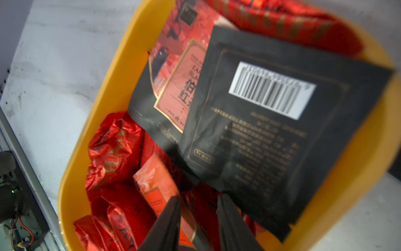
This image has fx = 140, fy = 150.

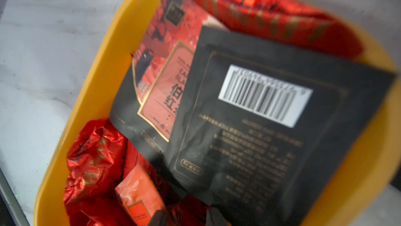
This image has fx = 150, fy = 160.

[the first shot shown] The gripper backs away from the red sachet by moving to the right.
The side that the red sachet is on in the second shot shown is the left.
